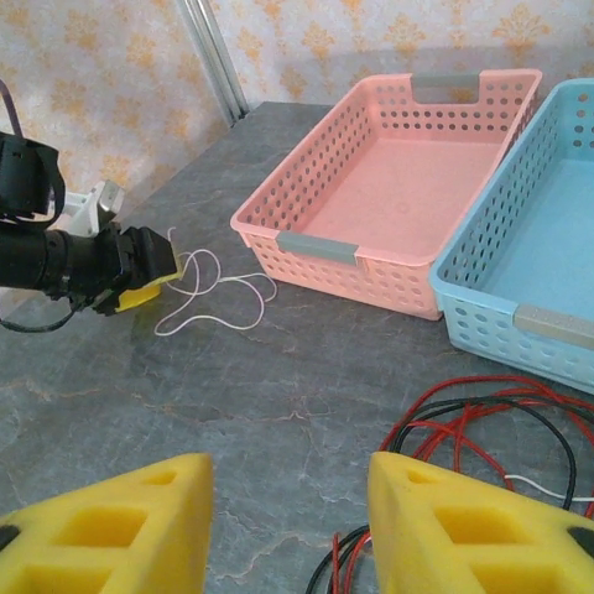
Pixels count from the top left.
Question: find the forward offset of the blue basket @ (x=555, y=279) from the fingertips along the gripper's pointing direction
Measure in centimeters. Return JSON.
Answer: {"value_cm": 29.8}

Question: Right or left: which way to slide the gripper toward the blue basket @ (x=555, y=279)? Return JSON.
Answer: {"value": "right"}

